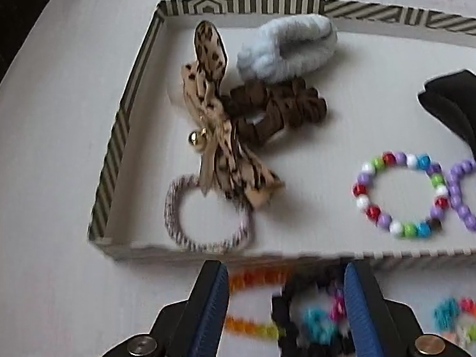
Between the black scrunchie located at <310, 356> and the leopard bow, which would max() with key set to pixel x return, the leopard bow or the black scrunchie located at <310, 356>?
the black scrunchie
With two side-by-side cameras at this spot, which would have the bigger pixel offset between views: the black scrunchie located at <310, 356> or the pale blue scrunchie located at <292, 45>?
the black scrunchie
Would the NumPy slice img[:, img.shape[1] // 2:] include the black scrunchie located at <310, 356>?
yes
